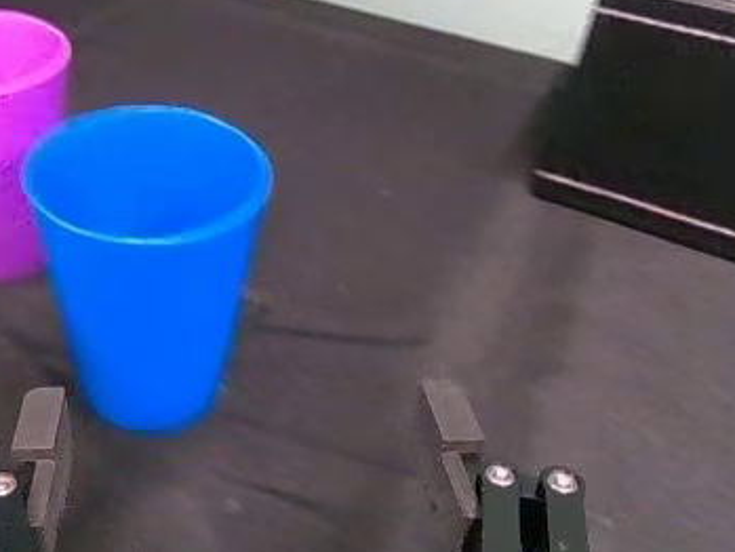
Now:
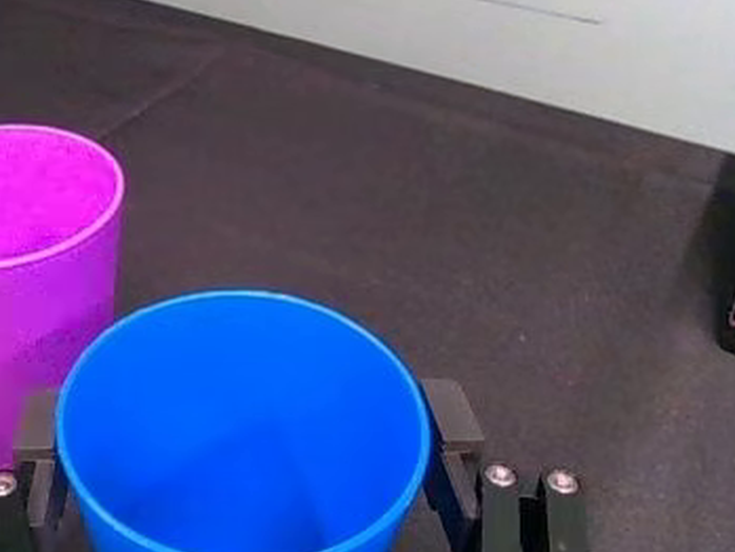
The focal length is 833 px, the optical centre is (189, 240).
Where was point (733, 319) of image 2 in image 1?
[536, 169]
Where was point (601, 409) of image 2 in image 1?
[433, 234]
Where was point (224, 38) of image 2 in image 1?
out of view
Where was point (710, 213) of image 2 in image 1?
[541, 106]
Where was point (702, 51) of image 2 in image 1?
out of view
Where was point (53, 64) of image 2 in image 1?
out of view
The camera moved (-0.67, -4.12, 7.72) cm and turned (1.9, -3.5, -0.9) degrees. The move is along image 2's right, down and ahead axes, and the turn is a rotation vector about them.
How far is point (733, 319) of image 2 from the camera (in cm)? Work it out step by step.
In image 1: (536, 169)
Lens distortion: small
With the camera's turn undone = (536, 169) rotated by (-1.9, 3.5, 0.9) degrees = (597, 201)
Parallax in x = 597 − 733 = -136 px
Pixels from centre = 597 − 189 = 408 px
Depth = (focal length × move right − pixels from centre × move ahead) ÷ parallax = (833 × (-0.67) − 408 × 7.72) ÷ (-136) = (-558.11 − 3149.76) ÷ (-136) = -3707.87 ÷ (-136) = 27.3 cm
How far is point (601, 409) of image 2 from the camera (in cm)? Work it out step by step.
In image 1: (433, 234)
Lens distortion: small
With the camera's turn undone = (433, 234) rotated by (-1.9, 3.5, 0.9) degrees = (489, 266)
Parallax in y = 266 − 409 = -143 px
Pixels from centre = 266 − 240 = 26 px
Depth = (focal length × move down − pixels from centre × move ahead) ÷ parallax = (833 × (-4.12) − 26 × 7.72) ÷ (-143) = (-3431.96 − 200.72) ÷ (-143) = -3632.68 ÷ (-143) = 25.4 cm
